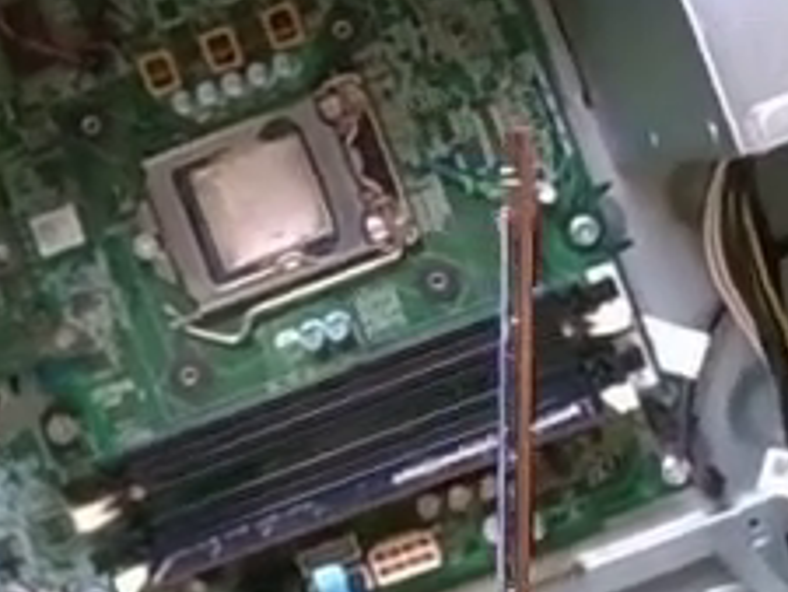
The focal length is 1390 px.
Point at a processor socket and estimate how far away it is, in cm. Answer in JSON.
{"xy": [274, 204], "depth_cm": 38.4}
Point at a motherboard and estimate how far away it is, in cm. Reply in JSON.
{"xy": [89, 176], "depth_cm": 38.9}
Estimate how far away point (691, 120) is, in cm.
27.6
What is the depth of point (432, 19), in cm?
38.7
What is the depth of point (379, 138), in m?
0.385
